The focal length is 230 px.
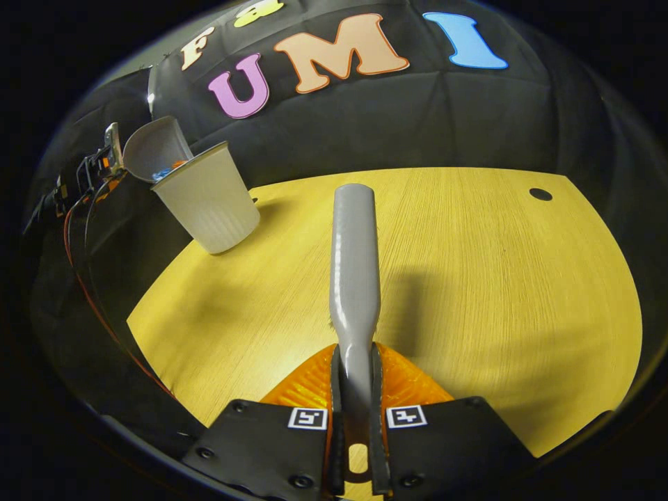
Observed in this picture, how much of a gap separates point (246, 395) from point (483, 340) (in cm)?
25.9

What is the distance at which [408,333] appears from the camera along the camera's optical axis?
0.202m

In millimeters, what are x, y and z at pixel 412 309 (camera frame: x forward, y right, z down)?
(223, 83, 68)

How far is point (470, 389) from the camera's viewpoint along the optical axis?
13.5 centimetres

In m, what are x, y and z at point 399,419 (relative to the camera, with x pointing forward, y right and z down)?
(0.054, 0.021, 0.063)

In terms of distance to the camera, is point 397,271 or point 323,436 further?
point 397,271

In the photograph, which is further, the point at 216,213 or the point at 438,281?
the point at 216,213

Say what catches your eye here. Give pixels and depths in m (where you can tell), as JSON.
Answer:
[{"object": "small broom", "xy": [354, 257], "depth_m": 0.138}, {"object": "dustpan", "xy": [154, 149]}]

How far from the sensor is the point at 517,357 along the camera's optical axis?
0.138 meters

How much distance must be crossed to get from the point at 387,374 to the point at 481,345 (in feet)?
0.443

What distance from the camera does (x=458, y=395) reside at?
13.4cm

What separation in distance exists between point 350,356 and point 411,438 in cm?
6.7

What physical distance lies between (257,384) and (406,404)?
0.201 metres

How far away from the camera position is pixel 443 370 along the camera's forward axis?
0.159m

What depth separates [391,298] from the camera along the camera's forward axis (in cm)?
24.2

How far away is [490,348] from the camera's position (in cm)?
15.7

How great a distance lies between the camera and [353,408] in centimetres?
9.2

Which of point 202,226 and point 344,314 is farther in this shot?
point 202,226
